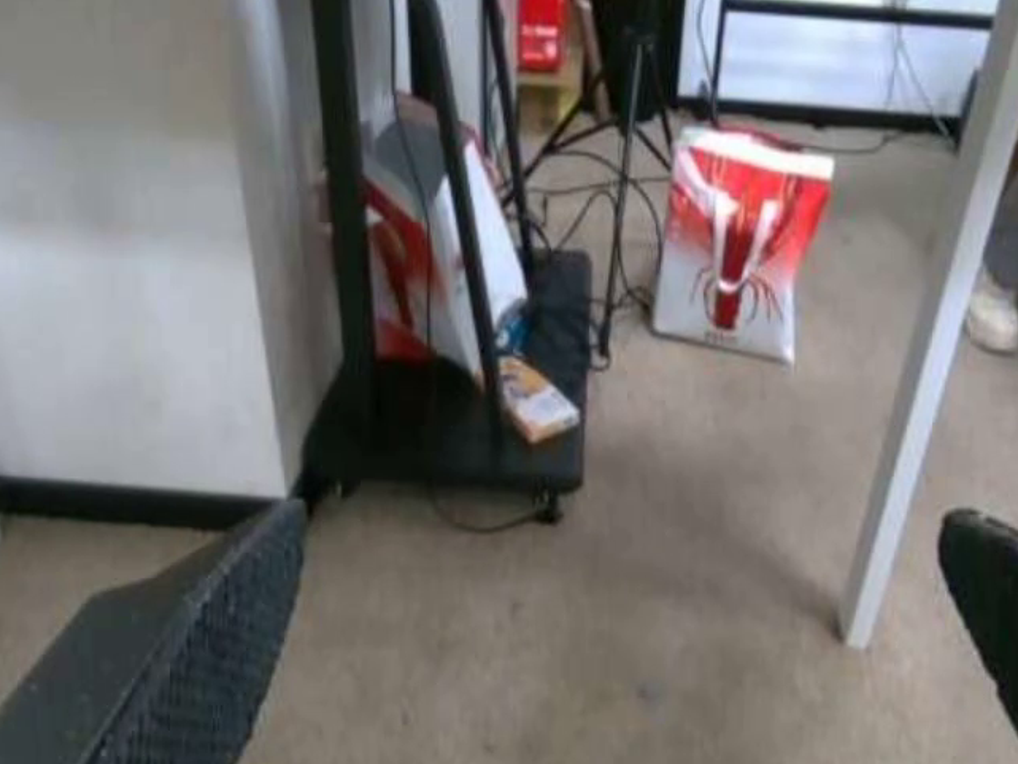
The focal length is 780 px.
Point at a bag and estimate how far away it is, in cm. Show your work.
Position in the image: (750, 192)
Edges: (666, 224), (802, 253)
Span in pixels = √((802 - 666)² + (253 - 224)²) = 139 px
Real span ≈ 25.9 cm
Distance = focal length × real span / span in pixels = 780 × 25.9 / 139 = 145.3 cm
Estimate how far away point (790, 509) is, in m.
1.25
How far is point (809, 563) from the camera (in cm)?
115.7
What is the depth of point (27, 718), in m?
0.07
